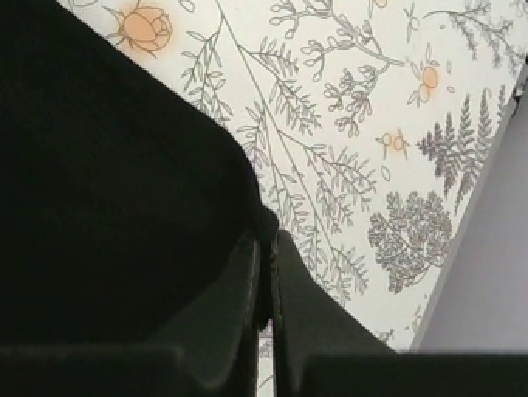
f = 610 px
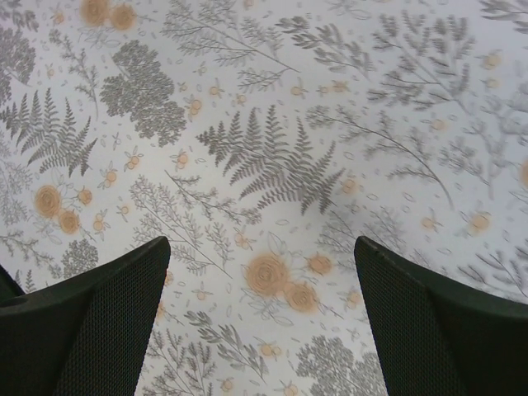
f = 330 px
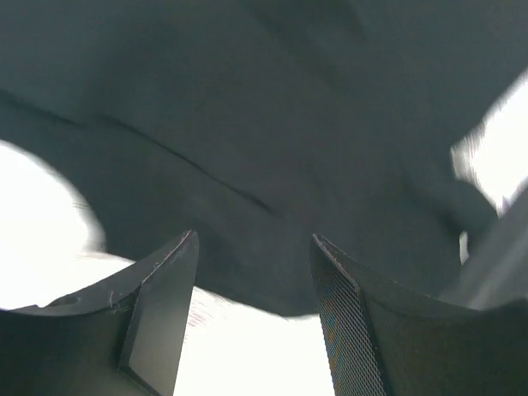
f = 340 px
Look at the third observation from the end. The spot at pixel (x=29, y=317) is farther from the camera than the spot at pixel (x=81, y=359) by 5 inches.
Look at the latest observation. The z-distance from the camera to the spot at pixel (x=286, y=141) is 11 inches.
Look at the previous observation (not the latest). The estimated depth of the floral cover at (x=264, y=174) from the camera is 13 inches.
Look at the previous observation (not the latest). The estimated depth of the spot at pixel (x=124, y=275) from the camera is 4 inches.
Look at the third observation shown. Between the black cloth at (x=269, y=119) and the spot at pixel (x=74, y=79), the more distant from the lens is the black cloth at (x=269, y=119).
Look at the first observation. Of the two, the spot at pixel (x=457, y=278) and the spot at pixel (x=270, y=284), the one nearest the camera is the spot at pixel (x=270, y=284).
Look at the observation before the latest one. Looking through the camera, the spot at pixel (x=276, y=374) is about 13 inches away.
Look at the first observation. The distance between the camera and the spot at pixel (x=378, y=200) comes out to 12 inches.
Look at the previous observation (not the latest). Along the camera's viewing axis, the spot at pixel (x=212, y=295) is 14 inches out.
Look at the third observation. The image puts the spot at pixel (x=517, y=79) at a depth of 14 inches.
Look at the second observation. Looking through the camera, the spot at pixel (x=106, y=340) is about 4 inches away.
